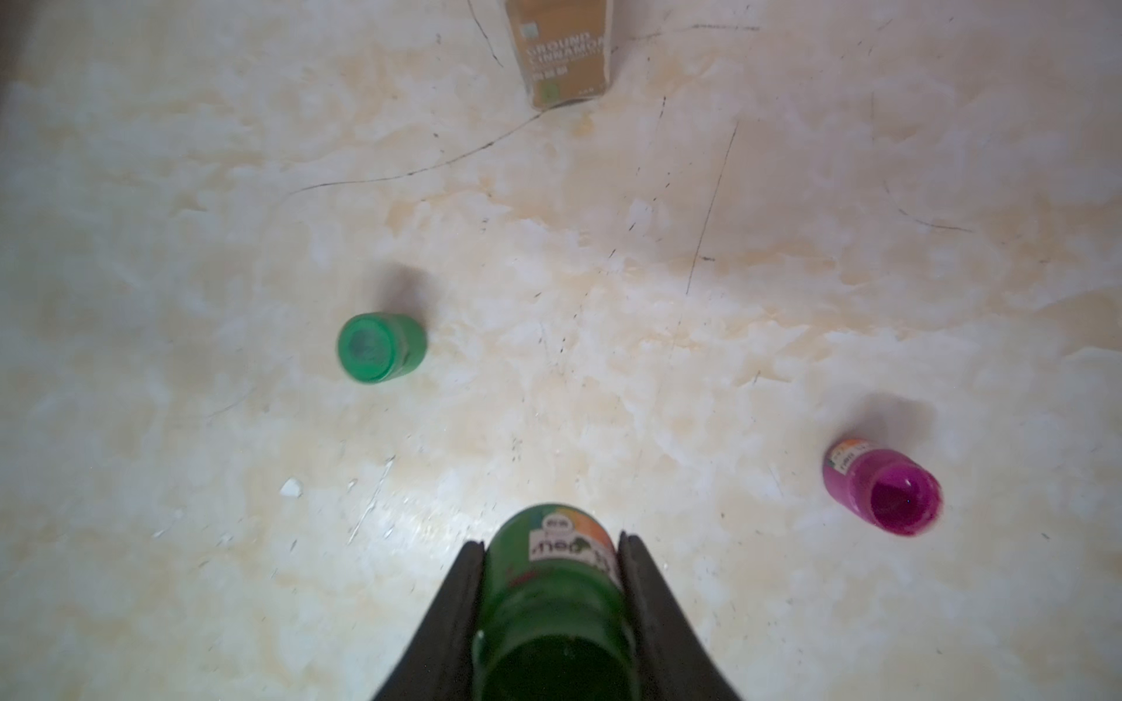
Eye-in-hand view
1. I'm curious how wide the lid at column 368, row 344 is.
3.1 cm
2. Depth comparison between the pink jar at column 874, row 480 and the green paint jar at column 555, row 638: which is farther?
The pink jar
